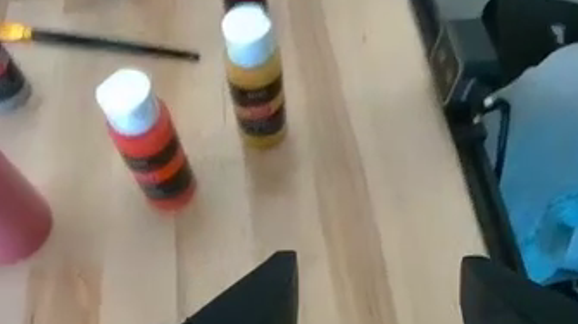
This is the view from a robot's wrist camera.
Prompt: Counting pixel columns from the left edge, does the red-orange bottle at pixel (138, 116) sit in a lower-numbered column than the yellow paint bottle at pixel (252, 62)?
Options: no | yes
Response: yes

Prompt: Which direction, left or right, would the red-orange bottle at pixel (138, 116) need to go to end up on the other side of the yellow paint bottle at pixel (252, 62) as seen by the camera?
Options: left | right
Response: right

